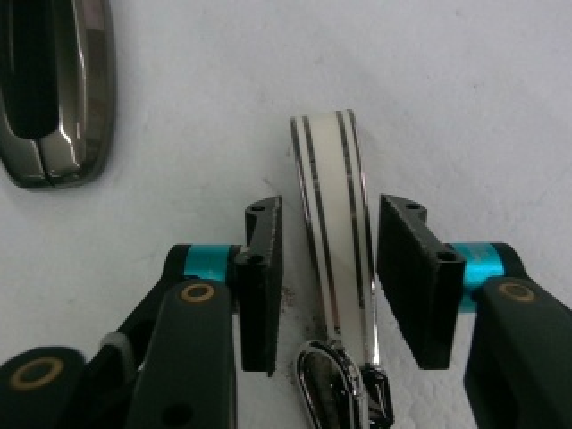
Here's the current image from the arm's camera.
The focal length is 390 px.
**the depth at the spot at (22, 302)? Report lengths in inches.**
Close to 4.8 in.

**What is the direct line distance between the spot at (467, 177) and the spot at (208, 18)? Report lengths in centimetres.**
That's roughly 10.0 cm.

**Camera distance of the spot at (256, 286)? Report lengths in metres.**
Approximately 0.071 m.

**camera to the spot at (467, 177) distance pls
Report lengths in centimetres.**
12.1 cm from the camera.

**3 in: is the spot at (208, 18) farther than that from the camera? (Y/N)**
Y

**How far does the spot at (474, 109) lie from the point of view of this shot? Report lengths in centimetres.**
12.3 cm from the camera.

